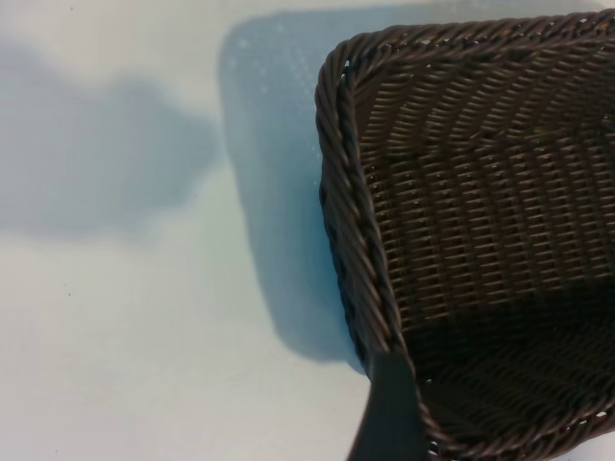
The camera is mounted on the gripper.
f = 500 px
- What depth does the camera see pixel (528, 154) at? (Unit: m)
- 0.354 metres
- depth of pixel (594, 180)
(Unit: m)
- 0.364 metres
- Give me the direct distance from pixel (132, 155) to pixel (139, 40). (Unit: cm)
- 7.5 centimetres
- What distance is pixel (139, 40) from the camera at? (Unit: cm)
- 31.7 centimetres
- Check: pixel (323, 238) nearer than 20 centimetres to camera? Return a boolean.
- false
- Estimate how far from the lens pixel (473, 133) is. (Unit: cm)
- 33.5 centimetres
